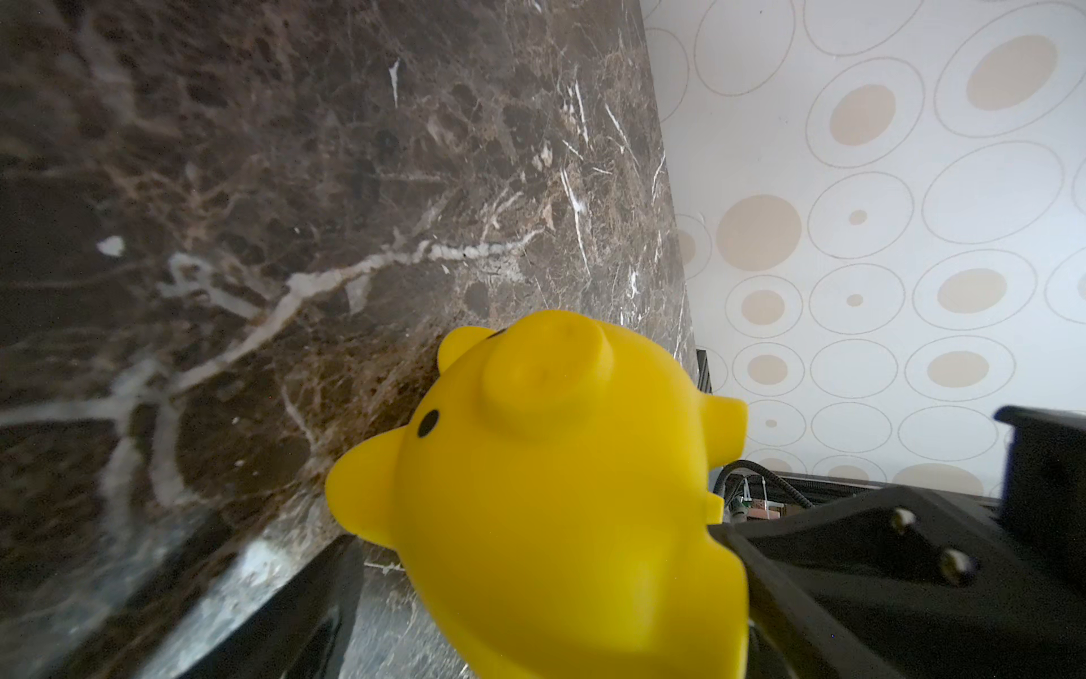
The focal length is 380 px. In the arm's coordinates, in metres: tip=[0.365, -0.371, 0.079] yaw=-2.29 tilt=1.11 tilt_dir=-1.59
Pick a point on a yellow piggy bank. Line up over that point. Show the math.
Yellow piggy bank: at (558, 500)
Going straight down, the gripper lands at: (538, 554)
Error right in the image ≈ -0.014 m (measured in the arm's xy plane; from this camera angle, the point appears right of the landing spot)
Error up in the image ≈ 0.017 m
Image right, in the arm's axes = (cos(yaw), sin(yaw)) = (cos(-2.29), sin(-2.29)) = (-0.659, -0.752)
Image up, in the arm's axes = (-sin(yaw), cos(yaw)) = (0.752, -0.659)
Move = error right × image right + error up × image up = -0.014 × (-0.659, -0.752) + 0.017 × (0.752, -0.659) = (0.022, -0.001) m
Goal = tip + move = (0.365, -0.371) + (0.022, -0.001) = (0.387, -0.372) m
Length of the move = √(0.022² + (-0.001)²) = 0.022 m
Lined up to begin with (within 0.02 m)? 0.022 ≥ 0.02, so no
